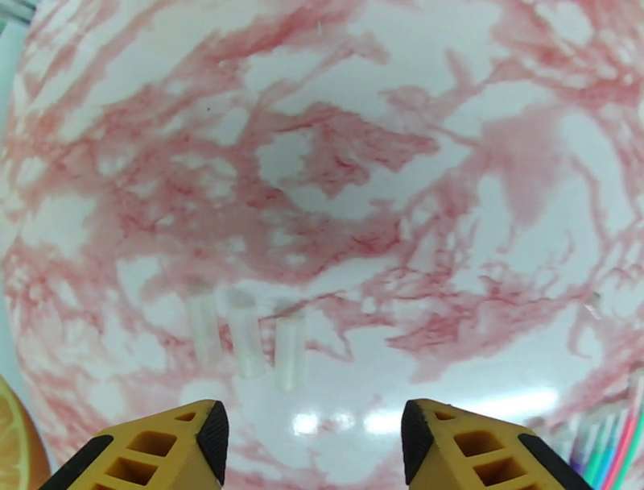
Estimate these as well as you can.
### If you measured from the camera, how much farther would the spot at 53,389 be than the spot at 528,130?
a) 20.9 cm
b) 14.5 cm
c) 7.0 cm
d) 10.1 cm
c

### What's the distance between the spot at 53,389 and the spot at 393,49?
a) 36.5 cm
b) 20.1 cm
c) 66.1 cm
a

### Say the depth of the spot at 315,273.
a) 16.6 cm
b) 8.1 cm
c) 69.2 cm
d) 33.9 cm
a

